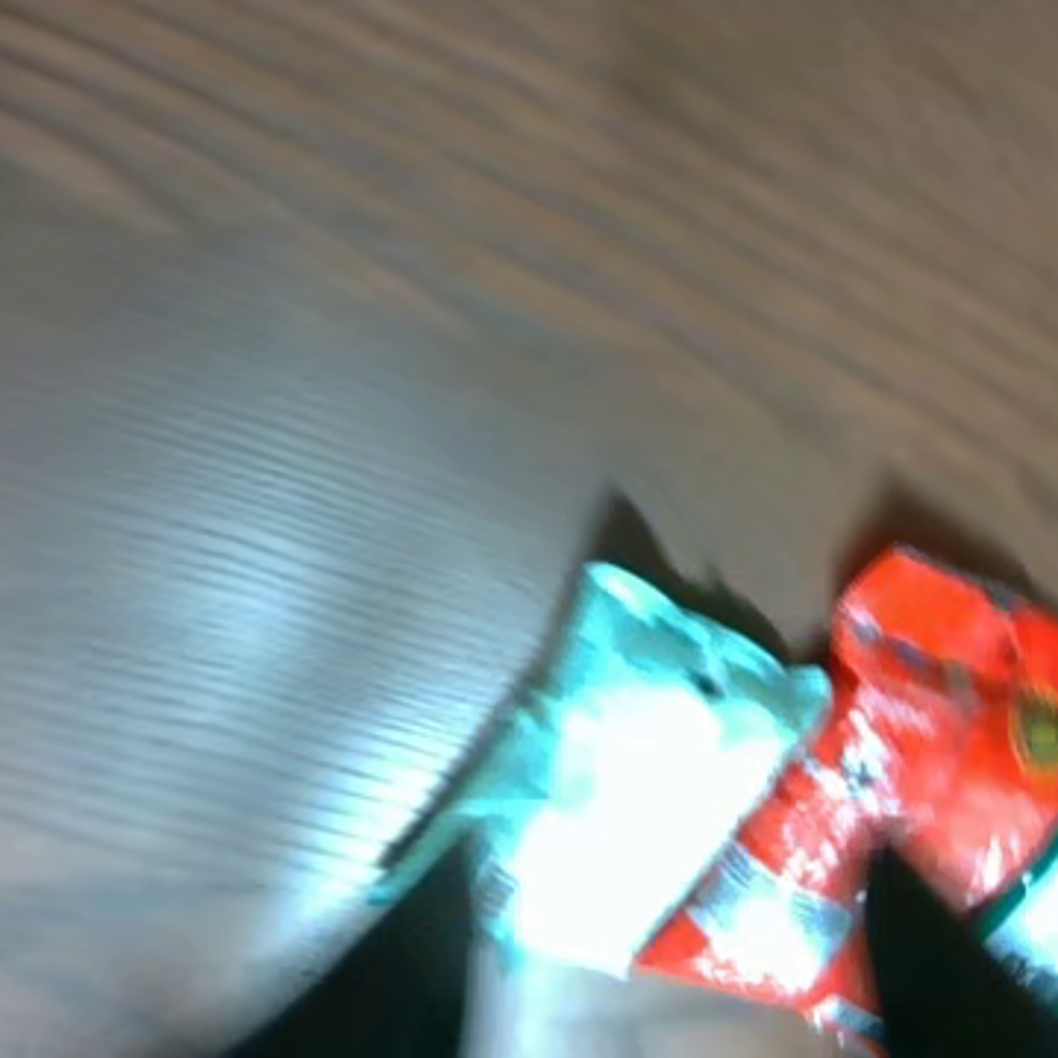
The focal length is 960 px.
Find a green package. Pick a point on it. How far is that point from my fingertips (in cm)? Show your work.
Where the fingertips would meet: at (653, 866), depth ≈ 9.5 cm
Green package: at (665, 718), depth ≈ 26.9 cm
Ahead = object depth - fingertip depth = 26.9 - 9.5 = 17.4 cm
Right of the fingertips ≈ 0.2 cm
Down from the fingertips ≈ 2.0 cm
Straight-line distance = √(ahead² + right² + down²) = √(17.4² + 0.2² + 2.0²) = 17.5 cm
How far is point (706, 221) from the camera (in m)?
0.255
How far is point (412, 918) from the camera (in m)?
0.072
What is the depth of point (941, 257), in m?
0.268
